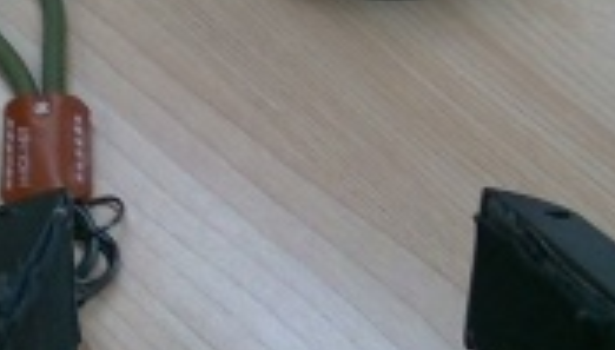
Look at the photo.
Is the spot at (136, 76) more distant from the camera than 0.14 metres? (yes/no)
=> yes
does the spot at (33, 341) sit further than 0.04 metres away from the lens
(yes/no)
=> yes
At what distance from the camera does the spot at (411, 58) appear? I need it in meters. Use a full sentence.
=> The estimated depth of the spot at (411, 58) from the camera is 0.256 metres.
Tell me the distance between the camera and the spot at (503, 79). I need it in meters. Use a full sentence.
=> In this image, the depth of the spot at (503, 79) is roughly 0.258 metres.
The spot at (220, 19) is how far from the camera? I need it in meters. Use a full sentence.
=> The spot at (220, 19) has a depth from the camera of 0.253 metres.
